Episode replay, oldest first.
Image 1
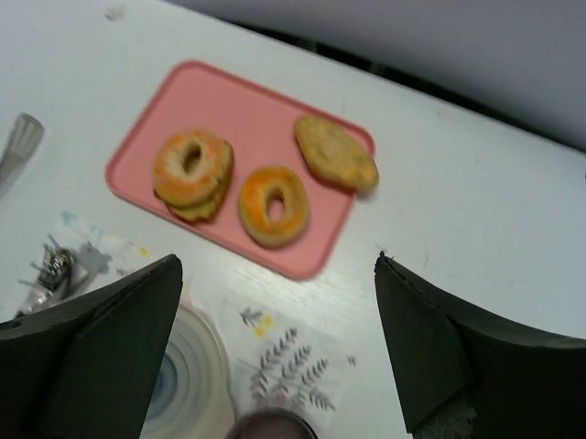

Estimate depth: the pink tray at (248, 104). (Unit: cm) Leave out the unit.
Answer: 49.6
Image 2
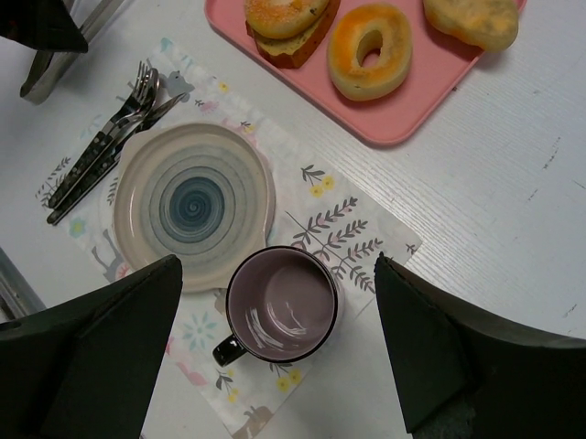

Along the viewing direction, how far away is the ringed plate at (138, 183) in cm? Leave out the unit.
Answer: 41.4
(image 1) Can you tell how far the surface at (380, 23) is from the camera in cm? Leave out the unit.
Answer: 45.8
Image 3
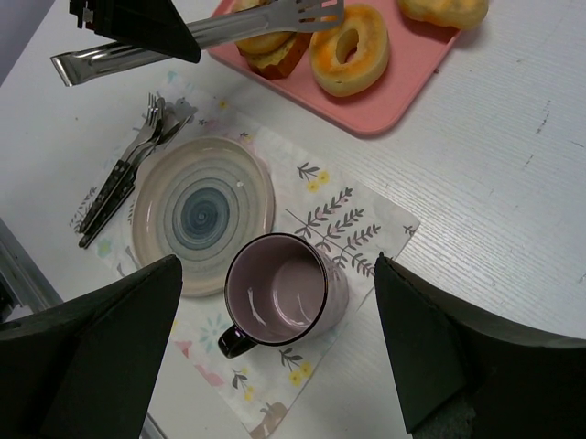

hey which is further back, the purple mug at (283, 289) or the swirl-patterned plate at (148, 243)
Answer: swirl-patterned plate
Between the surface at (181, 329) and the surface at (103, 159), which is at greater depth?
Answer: surface at (103, 159)
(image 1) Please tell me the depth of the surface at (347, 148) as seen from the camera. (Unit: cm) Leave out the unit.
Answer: 43.5
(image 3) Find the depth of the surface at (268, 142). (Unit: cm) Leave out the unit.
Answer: 41.8
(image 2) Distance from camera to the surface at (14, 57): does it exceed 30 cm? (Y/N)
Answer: Y
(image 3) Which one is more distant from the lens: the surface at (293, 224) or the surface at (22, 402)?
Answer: surface at (293, 224)
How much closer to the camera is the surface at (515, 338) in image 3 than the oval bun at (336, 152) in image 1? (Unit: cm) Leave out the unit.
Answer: 36.5
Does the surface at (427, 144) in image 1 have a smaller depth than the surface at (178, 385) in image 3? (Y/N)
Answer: N
